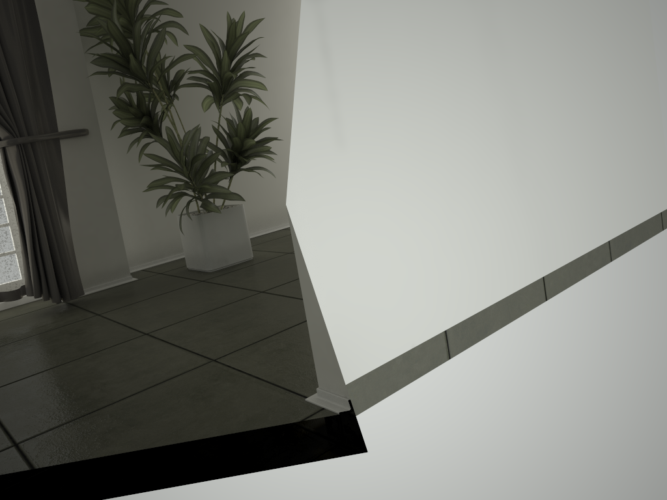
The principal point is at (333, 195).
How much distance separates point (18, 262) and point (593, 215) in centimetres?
299

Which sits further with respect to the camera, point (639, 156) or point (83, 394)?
point (639, 156)

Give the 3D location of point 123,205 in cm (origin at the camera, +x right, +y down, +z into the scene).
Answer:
(-143, 7, 391)

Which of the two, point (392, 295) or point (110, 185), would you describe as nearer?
point (392, 295)

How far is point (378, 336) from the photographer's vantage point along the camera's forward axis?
168 cm

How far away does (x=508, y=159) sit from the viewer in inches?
84.1

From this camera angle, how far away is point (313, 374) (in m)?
1.71

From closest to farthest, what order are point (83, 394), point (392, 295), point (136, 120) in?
point (392, 295), point (83, 394), point (136, 120)

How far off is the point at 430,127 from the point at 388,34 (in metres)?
0.33

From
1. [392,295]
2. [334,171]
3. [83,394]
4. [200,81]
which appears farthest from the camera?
[200,81]

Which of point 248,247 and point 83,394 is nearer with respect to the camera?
point 83,394

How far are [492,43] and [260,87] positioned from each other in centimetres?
192

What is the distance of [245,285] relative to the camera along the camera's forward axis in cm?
297

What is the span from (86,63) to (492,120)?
285cm

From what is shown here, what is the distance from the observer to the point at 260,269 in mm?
3313

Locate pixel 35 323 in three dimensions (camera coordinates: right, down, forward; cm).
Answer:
(-151, 65, 292)

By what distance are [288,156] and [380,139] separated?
3143 mm

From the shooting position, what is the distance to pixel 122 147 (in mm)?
3920

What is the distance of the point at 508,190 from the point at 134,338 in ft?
5.29

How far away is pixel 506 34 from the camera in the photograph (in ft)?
7.06

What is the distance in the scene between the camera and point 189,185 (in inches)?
133

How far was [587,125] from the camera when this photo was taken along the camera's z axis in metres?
2.54

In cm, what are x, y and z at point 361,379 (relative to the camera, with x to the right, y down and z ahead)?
(8, 52, 163)
